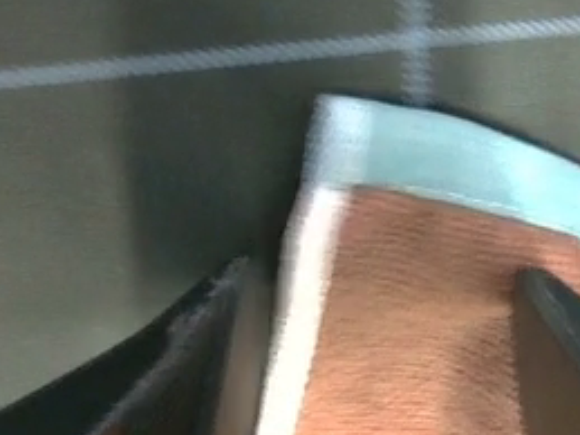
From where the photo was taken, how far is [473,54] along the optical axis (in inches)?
5.62

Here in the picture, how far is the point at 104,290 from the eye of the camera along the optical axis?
0.152 m

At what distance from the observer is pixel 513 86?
146mm

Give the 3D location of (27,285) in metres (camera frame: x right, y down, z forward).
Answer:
(-0.042, 0.011, 0.149)

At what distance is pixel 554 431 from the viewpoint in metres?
0.100

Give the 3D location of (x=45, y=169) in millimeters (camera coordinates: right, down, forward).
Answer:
(-37, -8, 142)

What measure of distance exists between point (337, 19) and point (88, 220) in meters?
0.051

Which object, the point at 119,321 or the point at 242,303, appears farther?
the point at 119,321

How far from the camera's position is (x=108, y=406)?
91 millimetres

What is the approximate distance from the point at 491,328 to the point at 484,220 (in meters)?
0.022

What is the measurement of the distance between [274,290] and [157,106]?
0.038 m

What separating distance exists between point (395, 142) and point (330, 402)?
51 mm

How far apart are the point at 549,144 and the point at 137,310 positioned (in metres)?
0.077

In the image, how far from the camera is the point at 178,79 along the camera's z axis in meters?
0.139

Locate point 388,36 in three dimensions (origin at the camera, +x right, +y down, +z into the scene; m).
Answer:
(0.016, -0.029, 0.140)

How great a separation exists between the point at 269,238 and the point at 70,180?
3.3 centimetres

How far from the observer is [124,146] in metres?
0.142

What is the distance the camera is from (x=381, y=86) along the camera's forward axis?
0.469 ft

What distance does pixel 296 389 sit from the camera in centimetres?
16.1
